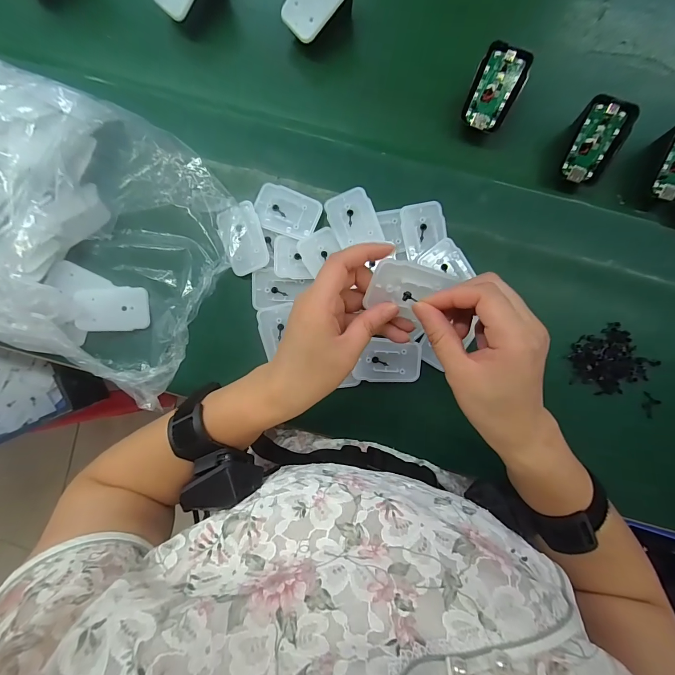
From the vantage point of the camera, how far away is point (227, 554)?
18.7cm

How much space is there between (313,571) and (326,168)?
0.340 metres

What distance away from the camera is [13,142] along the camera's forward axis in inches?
11.86

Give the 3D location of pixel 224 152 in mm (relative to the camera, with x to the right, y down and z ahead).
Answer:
(-115, -189, 343)

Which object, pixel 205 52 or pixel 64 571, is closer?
pixel 64 571

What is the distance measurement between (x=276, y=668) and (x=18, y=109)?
451mm

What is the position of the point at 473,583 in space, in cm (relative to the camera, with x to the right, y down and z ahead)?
(7.3, 13.2, 18.0)

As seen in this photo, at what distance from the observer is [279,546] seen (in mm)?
190

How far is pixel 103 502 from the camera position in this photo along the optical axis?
0.255 m

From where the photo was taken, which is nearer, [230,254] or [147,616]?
[147,616]

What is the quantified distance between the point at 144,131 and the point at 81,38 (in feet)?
0.431

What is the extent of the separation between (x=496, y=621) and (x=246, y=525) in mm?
140

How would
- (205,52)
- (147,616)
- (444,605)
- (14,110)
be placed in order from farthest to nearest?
(205,52) → (14,110) → (444,605) → (147,616)

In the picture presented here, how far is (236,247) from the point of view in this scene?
1.117ft

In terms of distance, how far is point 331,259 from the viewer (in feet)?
0.765

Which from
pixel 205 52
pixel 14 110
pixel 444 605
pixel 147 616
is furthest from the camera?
pixel 205 52

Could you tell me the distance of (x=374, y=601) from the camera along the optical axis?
0.559ft

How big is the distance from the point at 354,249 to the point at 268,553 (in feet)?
0.635

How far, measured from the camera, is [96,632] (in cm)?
14.2

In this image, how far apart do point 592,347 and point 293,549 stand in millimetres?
339

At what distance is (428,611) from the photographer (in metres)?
0.173

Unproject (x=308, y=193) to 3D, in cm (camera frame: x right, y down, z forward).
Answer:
(-2.9, -14.7, 34.3)

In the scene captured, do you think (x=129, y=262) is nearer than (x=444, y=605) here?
No
